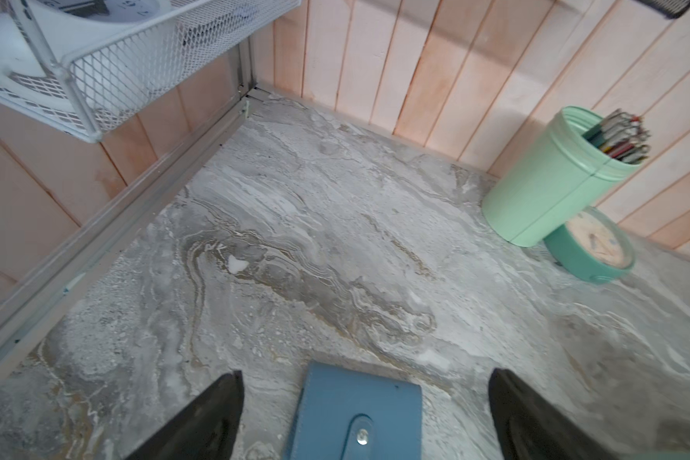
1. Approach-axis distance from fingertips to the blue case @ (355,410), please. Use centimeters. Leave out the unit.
7.2
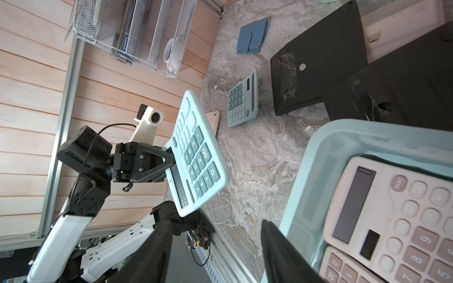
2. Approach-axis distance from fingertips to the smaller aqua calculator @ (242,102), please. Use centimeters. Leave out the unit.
38.9
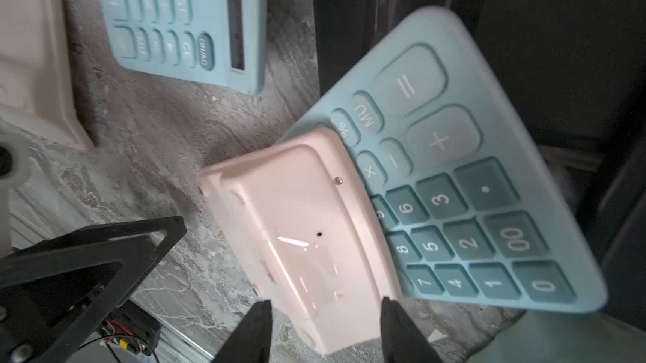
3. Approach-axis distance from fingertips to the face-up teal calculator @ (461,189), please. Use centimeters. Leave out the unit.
2.0
